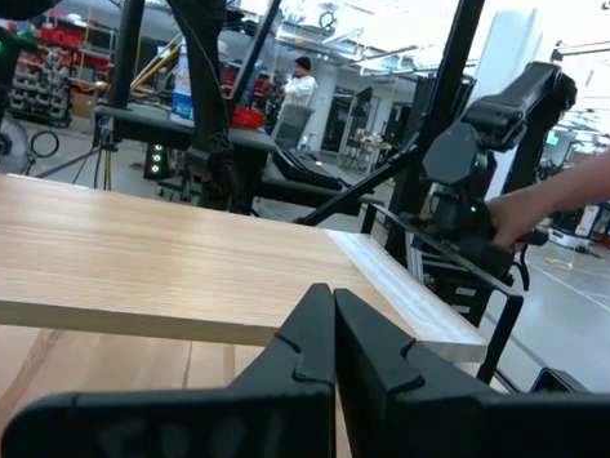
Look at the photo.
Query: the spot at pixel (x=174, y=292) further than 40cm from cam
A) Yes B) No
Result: B)
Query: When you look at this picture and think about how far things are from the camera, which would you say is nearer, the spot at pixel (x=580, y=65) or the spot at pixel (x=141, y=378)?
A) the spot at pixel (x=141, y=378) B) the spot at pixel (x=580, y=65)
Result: A)
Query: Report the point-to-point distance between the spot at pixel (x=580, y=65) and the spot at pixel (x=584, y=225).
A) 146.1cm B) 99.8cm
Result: A)
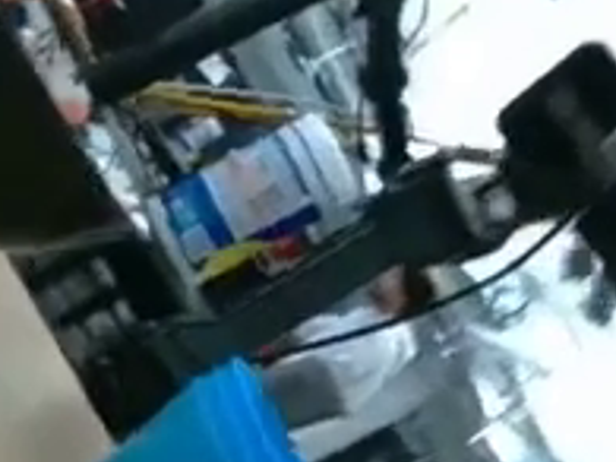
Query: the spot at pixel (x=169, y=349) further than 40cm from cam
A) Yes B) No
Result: A)
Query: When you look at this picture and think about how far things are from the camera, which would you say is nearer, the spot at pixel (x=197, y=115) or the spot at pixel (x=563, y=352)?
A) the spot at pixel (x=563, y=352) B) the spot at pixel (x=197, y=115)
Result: B)
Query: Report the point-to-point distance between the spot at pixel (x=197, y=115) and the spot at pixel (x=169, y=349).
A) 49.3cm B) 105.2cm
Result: A)
